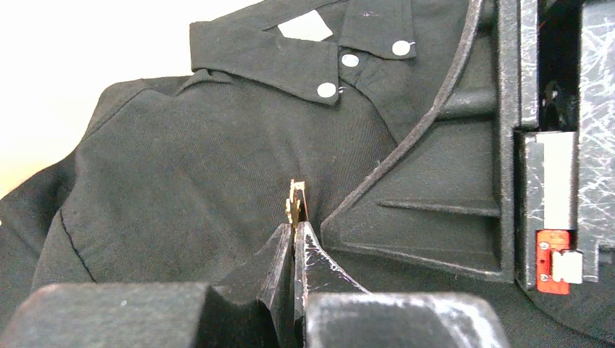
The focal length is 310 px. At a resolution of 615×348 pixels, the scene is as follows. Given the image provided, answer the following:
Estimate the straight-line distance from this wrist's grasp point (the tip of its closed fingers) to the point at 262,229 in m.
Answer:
0.026

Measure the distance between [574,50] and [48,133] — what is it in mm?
263

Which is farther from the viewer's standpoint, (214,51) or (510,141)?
(214,51)

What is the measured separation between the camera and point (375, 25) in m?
0.221

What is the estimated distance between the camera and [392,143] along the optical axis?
0.187 meters

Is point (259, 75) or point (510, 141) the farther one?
point (259, 75)

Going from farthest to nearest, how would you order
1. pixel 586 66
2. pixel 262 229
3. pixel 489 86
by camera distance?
1. pixel 262 229
2. pixel 489 86
3. pixel 586 66

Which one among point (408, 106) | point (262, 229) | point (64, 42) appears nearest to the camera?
point (262, 229)

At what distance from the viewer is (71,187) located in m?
0.164

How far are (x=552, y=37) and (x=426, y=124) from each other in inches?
1.75

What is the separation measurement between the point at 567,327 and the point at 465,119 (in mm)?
118

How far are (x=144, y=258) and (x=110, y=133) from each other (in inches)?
2.90

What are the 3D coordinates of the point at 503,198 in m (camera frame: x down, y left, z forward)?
(0.007, -0.062, 0.100)

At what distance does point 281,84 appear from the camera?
199 millimetres

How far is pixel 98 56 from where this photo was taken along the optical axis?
0.219m

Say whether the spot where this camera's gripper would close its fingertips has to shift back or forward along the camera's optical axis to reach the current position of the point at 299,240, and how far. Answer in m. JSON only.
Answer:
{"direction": "back", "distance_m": 0.029}

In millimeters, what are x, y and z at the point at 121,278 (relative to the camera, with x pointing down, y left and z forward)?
(46, 88, 142)

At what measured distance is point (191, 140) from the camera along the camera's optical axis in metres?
0.176

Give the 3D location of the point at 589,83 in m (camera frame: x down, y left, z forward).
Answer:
(-0.024, -0.072, 0.080)

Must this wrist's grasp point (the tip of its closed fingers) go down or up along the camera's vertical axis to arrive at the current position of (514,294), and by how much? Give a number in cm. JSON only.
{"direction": "down", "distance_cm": 3.5}

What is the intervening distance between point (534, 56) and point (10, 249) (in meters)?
0.237

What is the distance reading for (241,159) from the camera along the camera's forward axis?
179mm

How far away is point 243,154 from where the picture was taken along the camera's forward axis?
0.180m

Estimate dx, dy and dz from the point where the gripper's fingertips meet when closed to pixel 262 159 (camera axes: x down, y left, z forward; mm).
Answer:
(-35, 21, 32)

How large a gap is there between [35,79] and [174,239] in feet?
0.528

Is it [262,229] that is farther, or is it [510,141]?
[262,229]

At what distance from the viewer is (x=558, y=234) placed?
0.089 meters
